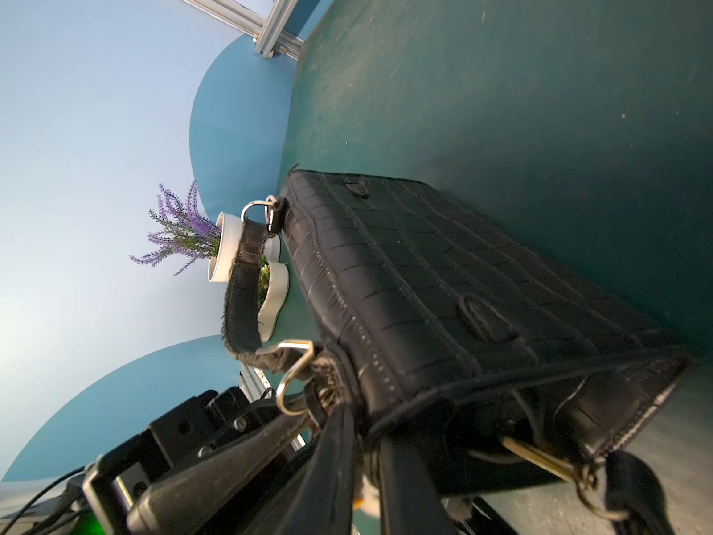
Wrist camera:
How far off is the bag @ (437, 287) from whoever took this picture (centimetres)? 12.4 cm
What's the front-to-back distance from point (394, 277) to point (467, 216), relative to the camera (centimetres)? 8.8 cm
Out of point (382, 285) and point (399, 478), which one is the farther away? Point (382, 285)
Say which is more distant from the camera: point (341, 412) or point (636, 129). Point (636, 129)
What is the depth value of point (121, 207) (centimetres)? 63.6 cm
